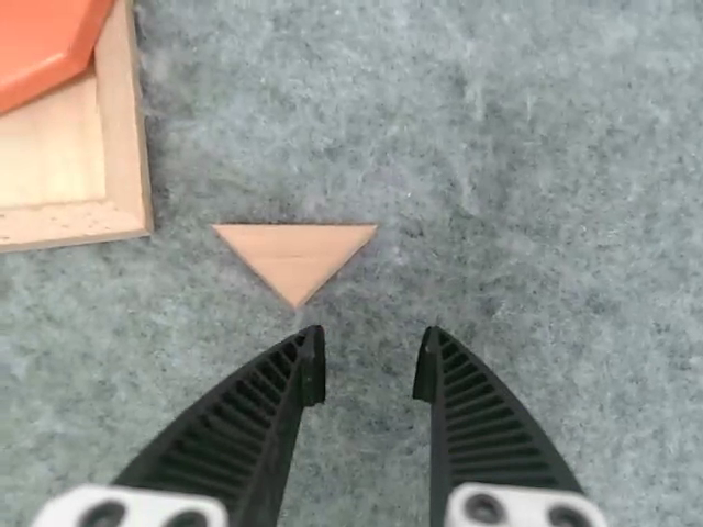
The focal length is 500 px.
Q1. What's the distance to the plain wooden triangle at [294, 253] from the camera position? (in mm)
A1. 146 mm

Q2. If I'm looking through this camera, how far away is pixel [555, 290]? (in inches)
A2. 6.5 in

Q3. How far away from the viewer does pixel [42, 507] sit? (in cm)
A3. 13.2 cm

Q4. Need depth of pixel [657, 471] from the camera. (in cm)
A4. 16.0 cm

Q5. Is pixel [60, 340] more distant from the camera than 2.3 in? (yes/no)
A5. yes

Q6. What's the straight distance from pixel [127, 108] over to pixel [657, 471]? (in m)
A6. 0.200 m

